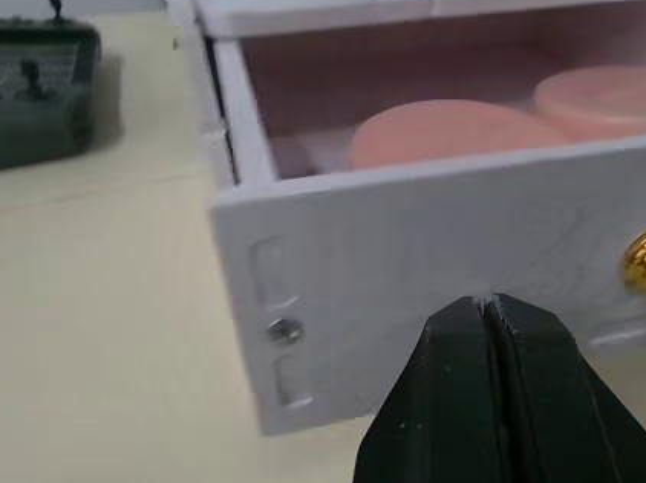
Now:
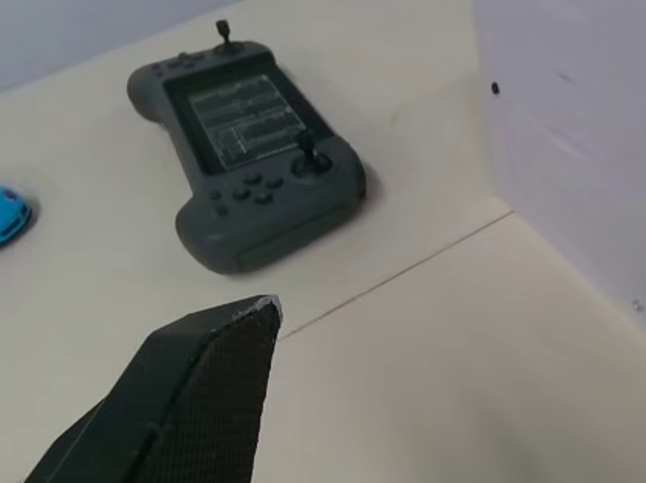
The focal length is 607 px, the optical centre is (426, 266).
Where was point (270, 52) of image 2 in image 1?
[95, 34]
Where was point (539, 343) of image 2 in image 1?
[134, 259]
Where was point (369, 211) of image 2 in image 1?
[91, 155]
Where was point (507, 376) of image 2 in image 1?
[84, 276]
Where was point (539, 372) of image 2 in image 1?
[114, 278]
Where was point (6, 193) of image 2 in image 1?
out of view
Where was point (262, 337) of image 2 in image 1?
on the gripper
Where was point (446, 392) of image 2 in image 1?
[24, 277]
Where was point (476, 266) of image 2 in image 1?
[137, 203]
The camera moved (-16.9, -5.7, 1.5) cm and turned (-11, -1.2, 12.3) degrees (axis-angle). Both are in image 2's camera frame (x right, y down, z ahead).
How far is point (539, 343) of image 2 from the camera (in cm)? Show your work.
Same point in image 1: (134, 259)
Lens distortion: small
Corrected for the turn = (134, 259) rotated by (11, 1.2, -12.3) degrees = (139, 204)
Disparity in x = 139 - 539 = -400 px
Pixels from centre = 139 - 426 = -287 px
Depth = (focal length · move right - pixels from centre · move ahead) / disparity = (607 · (-16.9) - (-287) · 1.5) / (-400) = (-10258.3 - (-430.5)) / (-400) = -9827.8 / (-400) = 24.6 cm
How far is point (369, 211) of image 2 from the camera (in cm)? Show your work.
Same point in image 1: (91, 155)
Lens distortion: small
Corrected for the turn = (91, 155) rotated by (11, 1.2, -12.3) degrees = (64, 109)
Disparity in x = 64 - 369 = -305 px
Pixels from centre = 64 - 426 = -362 px
Depth = (focal length · move right - pixels from centre · move ahead) / disparity = (607 · (-16.9) - (-362) · 1.5) / (-305) = (-10258.3 - (-543)) / (-305) = -9715.3 / (-305) = 31.9 cm
